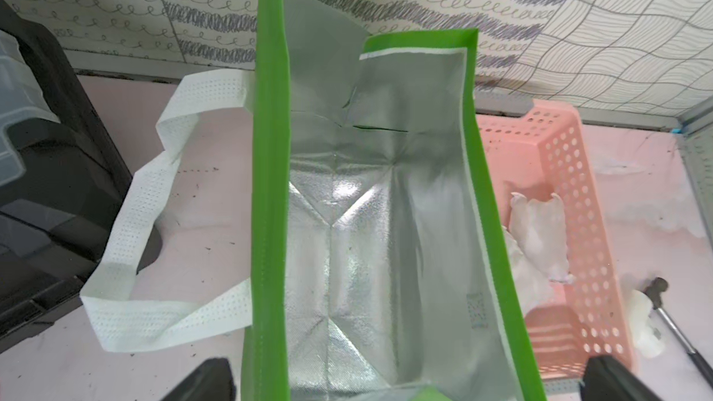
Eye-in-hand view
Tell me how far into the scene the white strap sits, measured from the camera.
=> ~20.1 centimetres
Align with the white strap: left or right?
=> left
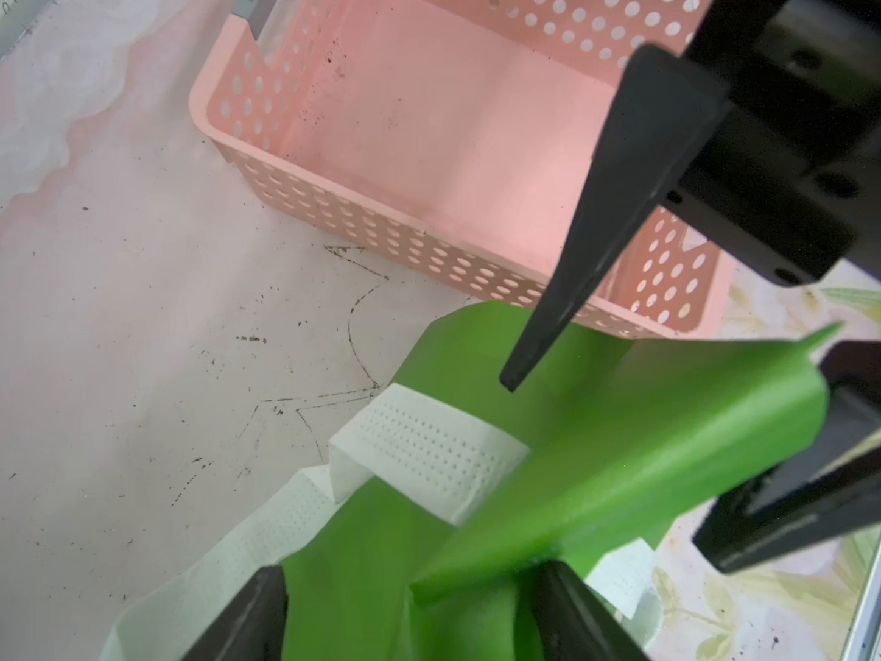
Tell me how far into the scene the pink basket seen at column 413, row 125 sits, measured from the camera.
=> ~30.6 centimetres
